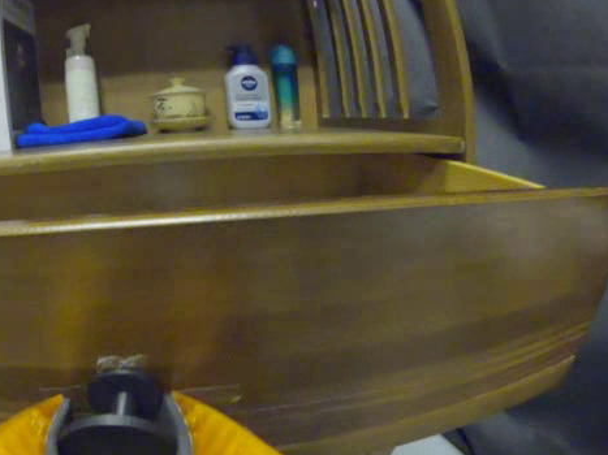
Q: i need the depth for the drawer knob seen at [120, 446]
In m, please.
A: 0.095 m
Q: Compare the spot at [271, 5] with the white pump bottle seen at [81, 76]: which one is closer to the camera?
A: the white pump bottle seen at [81, 76]
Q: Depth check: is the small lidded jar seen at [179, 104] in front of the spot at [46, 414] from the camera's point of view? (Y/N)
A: N
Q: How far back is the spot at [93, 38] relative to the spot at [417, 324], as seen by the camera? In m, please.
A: 0.350 m
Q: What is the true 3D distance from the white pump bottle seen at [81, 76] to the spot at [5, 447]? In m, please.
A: 0.560 m
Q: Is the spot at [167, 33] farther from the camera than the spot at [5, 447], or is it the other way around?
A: the spot at [167, 33]
